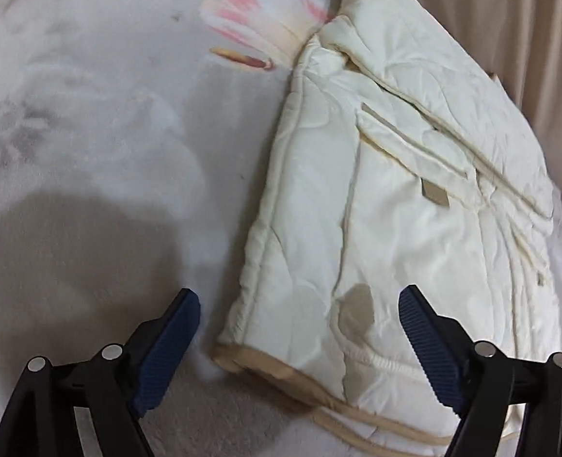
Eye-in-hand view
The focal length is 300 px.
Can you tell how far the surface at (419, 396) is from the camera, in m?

Roughly 0.128 m from the viewpoint.

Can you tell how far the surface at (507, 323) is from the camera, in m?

Roughly 0.203 m from the viewpoint.

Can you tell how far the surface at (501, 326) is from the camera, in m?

Roughly 0.195 m from the viewpoint.

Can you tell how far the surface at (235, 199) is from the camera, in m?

Roughly 0.145 m from the viewpoint.

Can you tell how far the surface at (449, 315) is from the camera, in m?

Roughly 0.152 m from the viewpoint.

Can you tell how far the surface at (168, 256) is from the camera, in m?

Roughly 0.116 m from the viewpoint.

